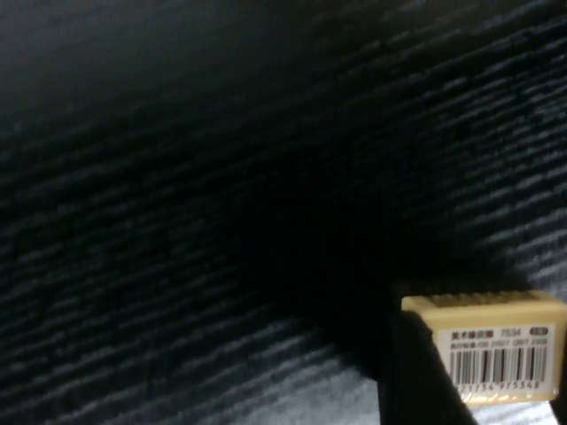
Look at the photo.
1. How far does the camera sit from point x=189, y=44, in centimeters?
12.2cm
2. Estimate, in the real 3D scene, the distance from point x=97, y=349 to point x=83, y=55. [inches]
2.7in
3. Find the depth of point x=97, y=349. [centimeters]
12.7cm
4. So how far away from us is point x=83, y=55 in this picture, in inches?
4.8in
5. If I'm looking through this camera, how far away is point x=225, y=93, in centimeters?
12.4cm
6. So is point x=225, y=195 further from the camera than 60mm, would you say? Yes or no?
yes
